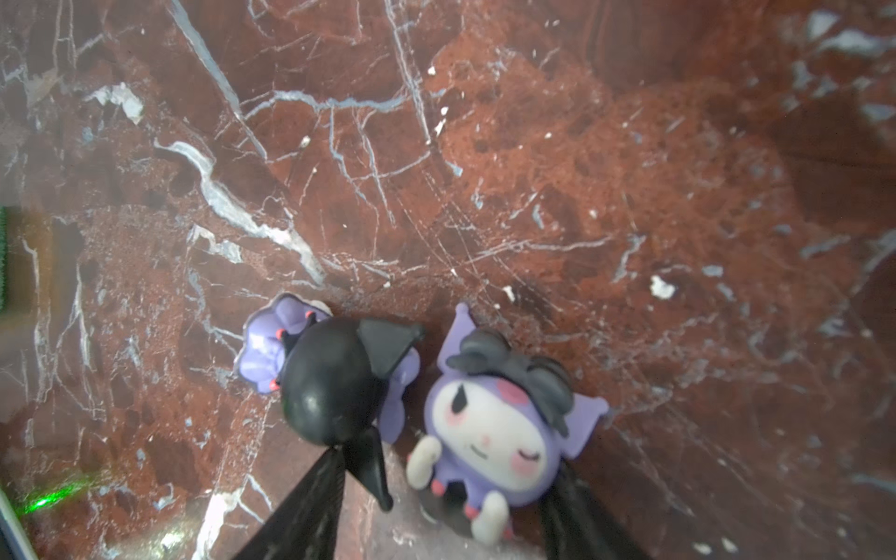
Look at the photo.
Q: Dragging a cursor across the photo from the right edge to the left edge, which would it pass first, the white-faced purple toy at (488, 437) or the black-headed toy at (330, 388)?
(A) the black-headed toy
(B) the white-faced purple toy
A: (B)
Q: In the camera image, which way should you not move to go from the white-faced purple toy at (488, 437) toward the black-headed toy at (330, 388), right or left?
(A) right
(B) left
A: (A)
